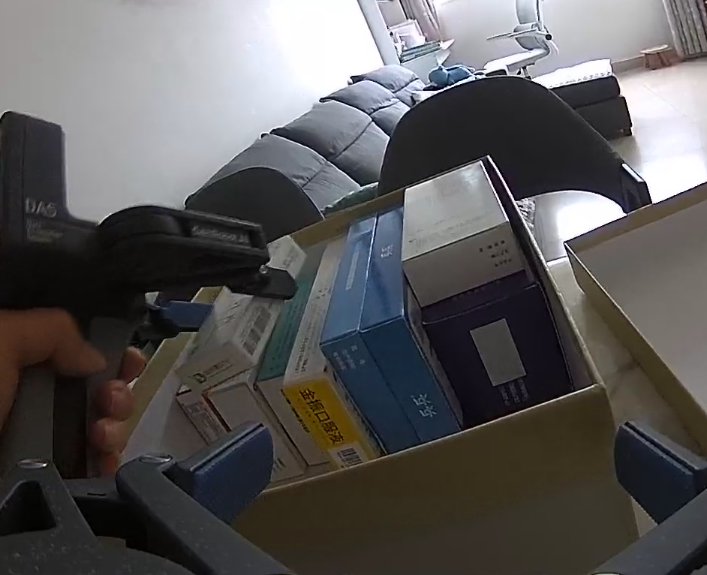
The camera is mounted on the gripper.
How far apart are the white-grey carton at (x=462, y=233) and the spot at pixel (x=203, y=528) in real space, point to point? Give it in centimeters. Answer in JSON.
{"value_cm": 25.3}
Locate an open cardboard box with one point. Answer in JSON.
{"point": [440, 496]}
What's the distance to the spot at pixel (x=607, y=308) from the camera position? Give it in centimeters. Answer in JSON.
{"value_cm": 33.3}
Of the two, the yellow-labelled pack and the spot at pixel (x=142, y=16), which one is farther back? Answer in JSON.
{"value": "spot at pixel (x=142, y=16)"}
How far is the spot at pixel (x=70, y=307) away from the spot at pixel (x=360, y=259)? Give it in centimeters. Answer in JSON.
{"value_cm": 19.7}
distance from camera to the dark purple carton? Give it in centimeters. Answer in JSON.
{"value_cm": 30.2}
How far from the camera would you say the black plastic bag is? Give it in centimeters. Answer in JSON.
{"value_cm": null}
